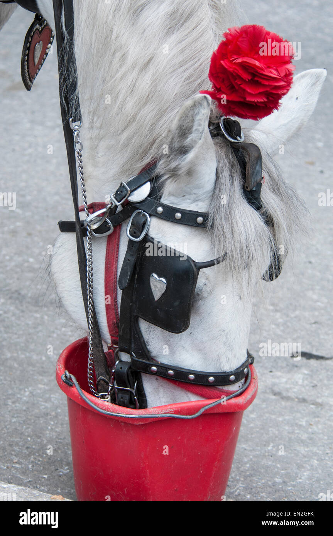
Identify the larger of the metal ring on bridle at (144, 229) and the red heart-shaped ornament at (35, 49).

the red heart-shaped ornament

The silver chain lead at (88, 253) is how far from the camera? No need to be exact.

1.3 metres

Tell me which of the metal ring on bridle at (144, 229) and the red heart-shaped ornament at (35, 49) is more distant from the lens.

the red heart-shaped ornament

